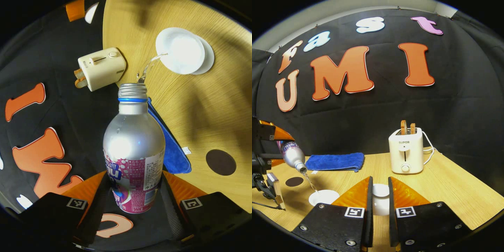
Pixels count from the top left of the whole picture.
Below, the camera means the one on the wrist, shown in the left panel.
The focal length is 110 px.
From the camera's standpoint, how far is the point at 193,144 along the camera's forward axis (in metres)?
0.26

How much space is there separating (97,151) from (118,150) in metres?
0.41

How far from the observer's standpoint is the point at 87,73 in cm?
32.0

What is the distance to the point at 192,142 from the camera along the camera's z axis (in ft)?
0.86

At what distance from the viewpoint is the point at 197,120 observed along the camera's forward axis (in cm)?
21.0

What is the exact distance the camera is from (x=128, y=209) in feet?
0.35

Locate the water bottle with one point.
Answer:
(134, 150)

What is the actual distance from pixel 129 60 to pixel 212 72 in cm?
29.5

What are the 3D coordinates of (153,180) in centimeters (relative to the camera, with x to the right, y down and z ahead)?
(2.6, 6.2, 9.8)

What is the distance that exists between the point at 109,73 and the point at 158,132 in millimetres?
358

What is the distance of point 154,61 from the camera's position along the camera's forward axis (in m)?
0.23

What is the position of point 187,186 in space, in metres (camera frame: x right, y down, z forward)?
(0.062, 0.071, 0.087)

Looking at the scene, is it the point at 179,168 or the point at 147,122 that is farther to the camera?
the point at 179,168

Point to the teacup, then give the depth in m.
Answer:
(185, 51), 0.102 m

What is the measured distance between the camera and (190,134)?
256 millimetres

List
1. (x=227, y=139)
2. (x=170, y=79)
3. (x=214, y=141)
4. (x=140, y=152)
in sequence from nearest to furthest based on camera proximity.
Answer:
(x=140, y=152), (x=227, y=139), (x=214, y=141), (x=170, y=79)

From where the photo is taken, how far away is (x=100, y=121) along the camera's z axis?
465mm

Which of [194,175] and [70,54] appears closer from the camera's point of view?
[194,175]

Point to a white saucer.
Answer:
(207, 58)

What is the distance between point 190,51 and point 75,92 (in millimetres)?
451

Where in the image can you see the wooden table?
[242, 105]
